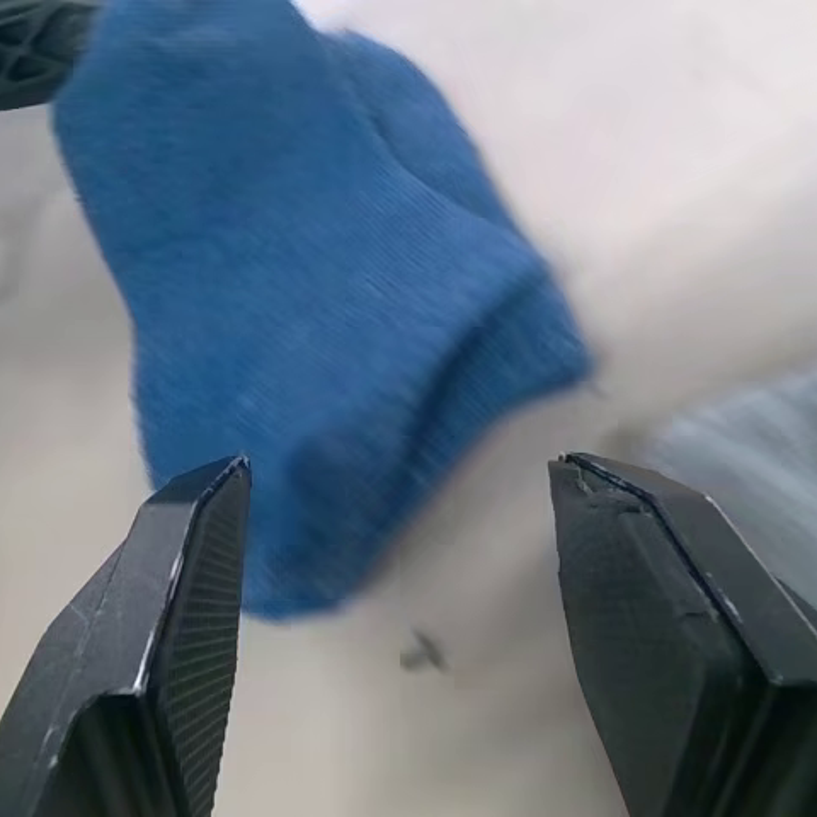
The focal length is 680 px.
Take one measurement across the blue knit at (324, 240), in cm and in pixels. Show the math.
Physical size ≈ 9.3 cm
Endpoints: (135, 356), (472, 150)
Apparent size = √((472 − 135)² + (356 − 150)²) = 395 px
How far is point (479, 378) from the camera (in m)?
0.128
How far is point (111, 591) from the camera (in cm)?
6.7
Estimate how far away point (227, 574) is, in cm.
8.2
